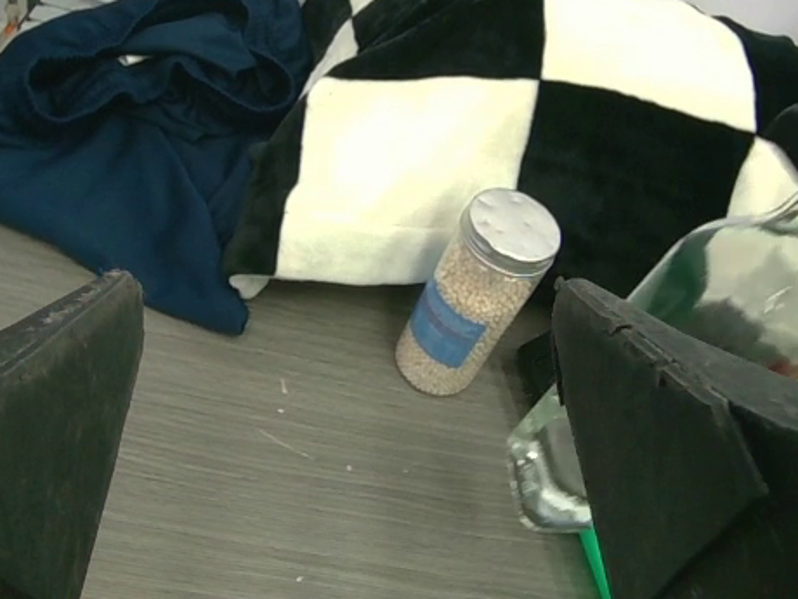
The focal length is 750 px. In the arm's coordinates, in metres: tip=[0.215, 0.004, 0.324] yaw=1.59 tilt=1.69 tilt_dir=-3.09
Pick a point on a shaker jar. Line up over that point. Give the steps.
Shaker jar: at (498, 256)
Going straight down, the gripper lands: below the picture
Offset right in the picture ≈ 0.128 m
Offset up in the picture ≈ 0.187 m
Picture right, in the arm's axes = (cos(yaw), sin(yaw)) = (cos(1.59), sin(1.59)) = (-0.019, 1.000)
Picture up, in the arm's axes = (-sin(yaw), cos(yaw)) = (-1.000, -0.019)
Move = offset right * picture right + offset up * picture up = 0.128 * (-0.019, 1.000) + 0.187 * (-1.000, -0.019) = (-0.189, 0.124) m
New position = tip + move = (0.215, 0.004) + (-0.189, 0.124) = (0.026, 0.128) m
Length of the move = sqrt((-0.189)^2 + 0.124^2) = 0.226 m
Lined up already (within 0.02 m)? 0.226 >= 0.02, so no
